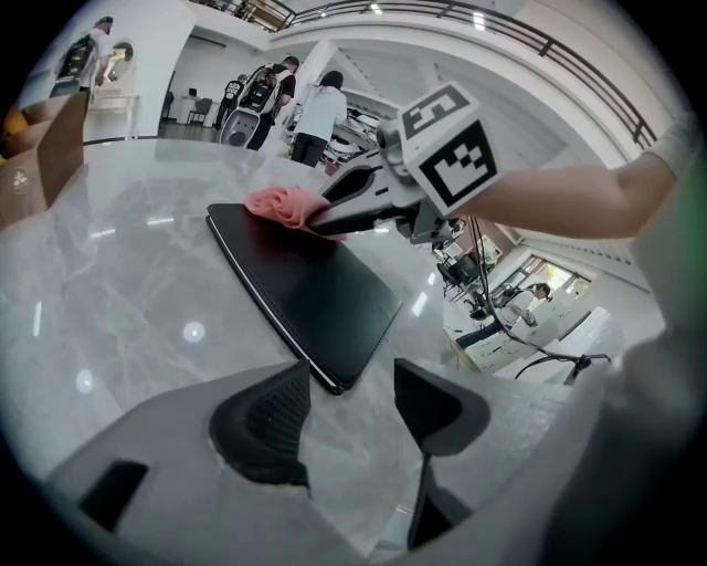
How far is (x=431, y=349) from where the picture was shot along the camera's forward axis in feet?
0.691

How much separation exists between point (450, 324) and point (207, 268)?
353.2 centimetres

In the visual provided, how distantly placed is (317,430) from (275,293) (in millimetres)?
104

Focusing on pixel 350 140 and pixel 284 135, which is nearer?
pixel 350 140

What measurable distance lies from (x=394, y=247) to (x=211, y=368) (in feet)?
1.387

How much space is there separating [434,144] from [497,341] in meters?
3.561

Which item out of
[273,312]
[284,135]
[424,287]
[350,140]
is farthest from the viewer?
[284,135]

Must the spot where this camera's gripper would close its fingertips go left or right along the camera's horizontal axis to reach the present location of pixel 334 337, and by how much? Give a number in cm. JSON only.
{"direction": "left", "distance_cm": 2.3}

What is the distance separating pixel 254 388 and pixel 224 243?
0.129m

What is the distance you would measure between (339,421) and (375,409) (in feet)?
0.113

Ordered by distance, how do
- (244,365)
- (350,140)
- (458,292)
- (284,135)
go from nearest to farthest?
(244,365)
(350,140)
(284,135)
(458,292)

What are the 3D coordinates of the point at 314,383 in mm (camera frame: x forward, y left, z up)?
(109, 28, -78)

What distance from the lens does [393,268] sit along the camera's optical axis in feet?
1.070

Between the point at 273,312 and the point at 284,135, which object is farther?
the point at 284,135

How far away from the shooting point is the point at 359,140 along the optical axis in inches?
67.50

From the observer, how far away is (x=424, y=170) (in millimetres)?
95

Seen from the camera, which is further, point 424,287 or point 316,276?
point 424,287

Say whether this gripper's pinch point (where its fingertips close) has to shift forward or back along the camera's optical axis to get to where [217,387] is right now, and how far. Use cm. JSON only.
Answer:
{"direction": "back", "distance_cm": 6.5}

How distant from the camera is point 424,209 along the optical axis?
0.423ft

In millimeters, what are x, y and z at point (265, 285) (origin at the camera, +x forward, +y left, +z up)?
(125, 70, -7)

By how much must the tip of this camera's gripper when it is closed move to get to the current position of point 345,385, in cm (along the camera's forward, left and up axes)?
(-0.1, 1.4, -2.6)

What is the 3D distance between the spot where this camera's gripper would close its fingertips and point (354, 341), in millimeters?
32

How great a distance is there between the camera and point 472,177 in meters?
0.094

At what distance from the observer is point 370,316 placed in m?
0.175

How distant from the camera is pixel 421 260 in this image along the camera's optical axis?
0.493 metres

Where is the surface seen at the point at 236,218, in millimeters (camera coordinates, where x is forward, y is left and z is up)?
(151, 123, 62)

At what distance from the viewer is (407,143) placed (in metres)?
0.097
